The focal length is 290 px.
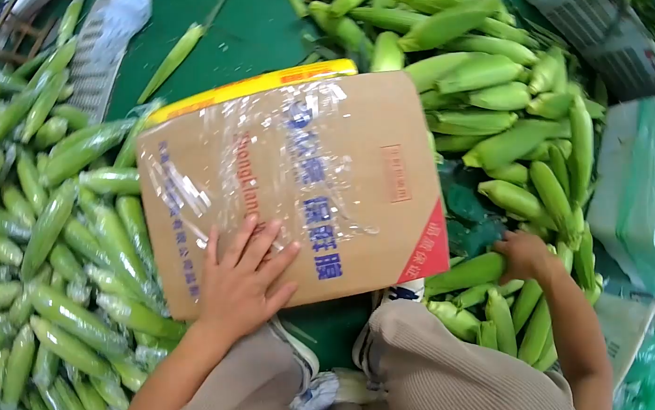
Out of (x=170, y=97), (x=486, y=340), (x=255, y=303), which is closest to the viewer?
(x=255, y=303)

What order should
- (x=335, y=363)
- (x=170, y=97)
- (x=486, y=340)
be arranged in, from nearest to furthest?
(x=486, y=340) < (x=170, y=97) < (x=335, y=363)

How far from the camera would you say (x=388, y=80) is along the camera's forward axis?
38.5 cm

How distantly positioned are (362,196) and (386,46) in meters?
0.33

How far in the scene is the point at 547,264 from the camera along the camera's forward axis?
39.5 cm

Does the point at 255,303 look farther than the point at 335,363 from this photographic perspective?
No

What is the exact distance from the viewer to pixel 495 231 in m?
0.61

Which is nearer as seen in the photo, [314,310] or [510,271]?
[510,271]

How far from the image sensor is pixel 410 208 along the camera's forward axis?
383 millimetres

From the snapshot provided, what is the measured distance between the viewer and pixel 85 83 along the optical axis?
1.740 feet

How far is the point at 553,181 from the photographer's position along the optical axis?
453 mm

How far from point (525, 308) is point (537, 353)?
11.4 cm

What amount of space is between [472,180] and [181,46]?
72.9cm

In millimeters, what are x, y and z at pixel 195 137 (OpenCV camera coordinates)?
(-183, -99, 371)

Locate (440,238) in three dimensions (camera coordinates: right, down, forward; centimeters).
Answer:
(16.1, 4.4, 38.7)

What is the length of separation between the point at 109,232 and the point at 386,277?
49.7 centimetres

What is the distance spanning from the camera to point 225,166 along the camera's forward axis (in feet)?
1.22

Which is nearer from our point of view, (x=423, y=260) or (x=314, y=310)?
(x=423, y=260)

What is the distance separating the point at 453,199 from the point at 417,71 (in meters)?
0.28

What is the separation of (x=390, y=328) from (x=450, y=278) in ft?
0.96

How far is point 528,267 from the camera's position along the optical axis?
17.35 inches

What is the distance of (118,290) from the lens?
1.400 feet

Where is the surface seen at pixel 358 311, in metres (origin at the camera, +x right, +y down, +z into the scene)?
(0.071, 0.232, 0.600)
